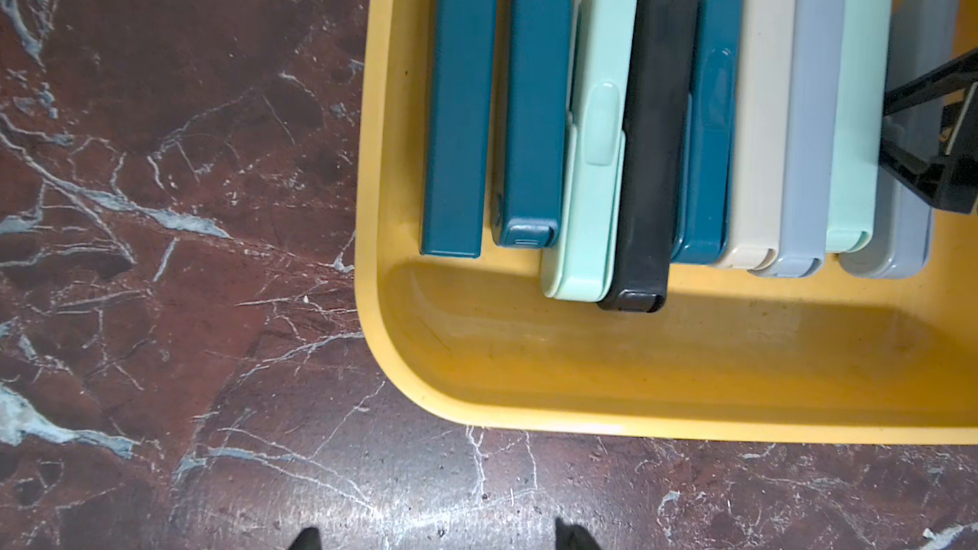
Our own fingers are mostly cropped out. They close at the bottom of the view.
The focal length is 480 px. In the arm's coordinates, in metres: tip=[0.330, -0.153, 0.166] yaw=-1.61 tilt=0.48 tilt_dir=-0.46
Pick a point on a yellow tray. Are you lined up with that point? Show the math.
Yellow tray: pixel (943, 357)
Spot straight below the gripper: (380, 373)
Offset right in the image ≈ 0.317 m
Offset up in the image ≈ 0.000 m
Image right, in the arm's axes = (cos(yaw), sin(yaw)) = (cos(-1.61), sin(-1.61)) = (-0.039, -0.999)
Image up, in the arm's axes = (-sin(yaw), cos(yaw)) = (0.999, -0.039)
Move = offset right × image right + offset up × image up = 0.317 × (-0.039, -0.999) + 0.000 × (0.999, -0.039) = (-0.012, -0.317) m
Target = tip + move = (0.330, -0.153) + (-0.012, -0.317) = (0.318, -0.470) m
Length of the move = √((-0.012)² + (-0.317)²) = 0.317 m
Lined up (within 0.02 m)? 0.317 ≥ 0.02, so no
